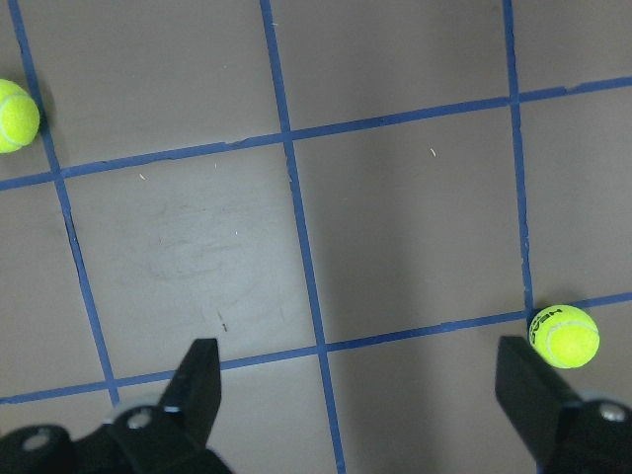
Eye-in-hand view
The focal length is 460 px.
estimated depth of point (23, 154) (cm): 48
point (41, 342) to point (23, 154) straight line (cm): 21
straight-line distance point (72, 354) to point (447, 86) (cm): 50
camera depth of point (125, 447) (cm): 9
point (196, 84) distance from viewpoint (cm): 47
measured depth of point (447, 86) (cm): 48
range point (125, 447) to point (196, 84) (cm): 44
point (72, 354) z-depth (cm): 52
